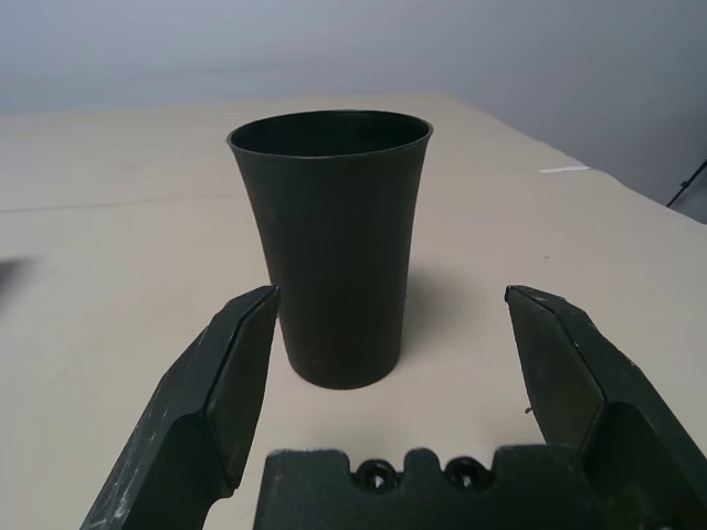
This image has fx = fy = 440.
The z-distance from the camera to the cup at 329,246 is 172 mm.
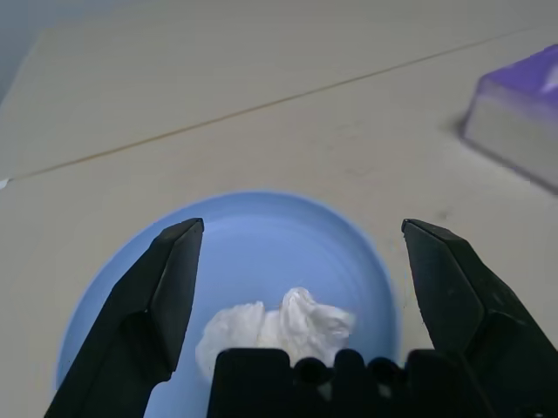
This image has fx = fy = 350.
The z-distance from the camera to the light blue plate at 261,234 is 262 mm.
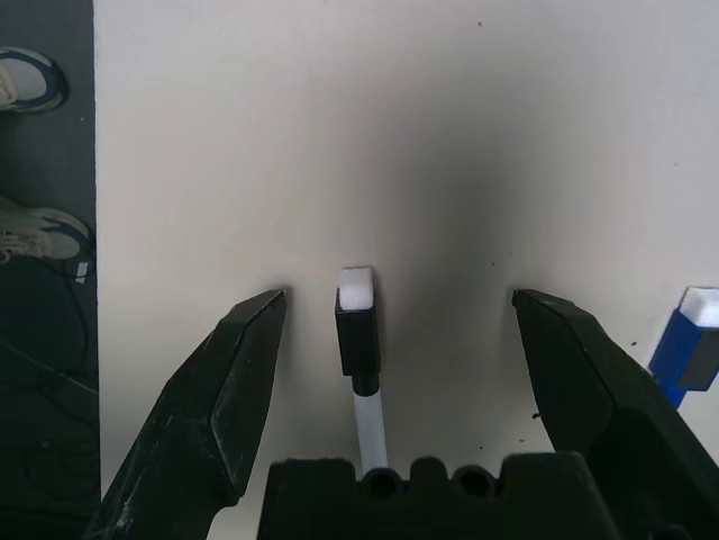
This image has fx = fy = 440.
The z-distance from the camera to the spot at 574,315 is 101 mm.
